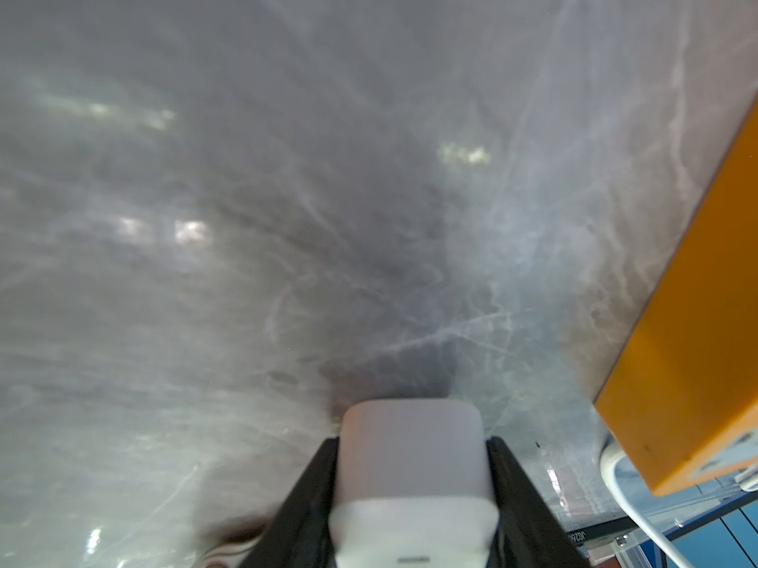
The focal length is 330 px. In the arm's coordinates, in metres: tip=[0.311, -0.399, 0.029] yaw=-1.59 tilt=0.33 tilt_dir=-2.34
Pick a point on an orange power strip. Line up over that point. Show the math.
Orange power strip: at (746, 284)
Spot straight below the gripper: (415, 455)
Gap right in the image ≈ 0.069 m
Gap up in the image ≈ 0.052 m
Image right, in the arm's axes = (cos(yaw), sin(yaw)) = (cos(-1.59), sin(-1.59)) = (-0.019, -1.000)
Image up, in the arm's axes = (-sin(yaw), cos(yaw)) = (1.000, -0.019)
Move = gap right × image right + gap up × image up = 0.069 × (-0.019, -1.000) + 0.052 × (1.000, -0.019) = (0.051, -0.070) m
Target = tip + move = (0.311, -0.399) + (0.051, -0.070) = (0.362, -0.469) m
Length of the move = √(0.051² + (-0.070)²) = 0.087 m
Already lined up (within 0.02 m)? 0.087 ≥ 0.02, so no
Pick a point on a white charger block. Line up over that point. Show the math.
White charger block: at (411, 438)
Spot straight below the gripper: (415, 455)
Gap right in the image ≈ -0.001 m
Gap up in the image ≈ 0.016 m
Image right, in the arm's axes = (cos(yaw), sin(yaw)) = (cos(-1.59), sin(-1.59)) = (-0.019, -1.000)
Image up, in the arm's axes = (-sin(yaw), cos(yaw)) = (1.000, -0.019)
Move = gap right × image right + gap up × image up = -0.001 × (-0.019, -1.000) + 0.016 × (1.000, -0.019) = (0.016, 0.001) m
Target = tip + move = (0.311, -0.399) + (0.016, 0.001) = (0.327, -0.398) m
Length of the move = √(0.016² + 0.001²) = 0.016 m
Already lined up (within 0.02 m)? 0.016 < 0.02, so yes
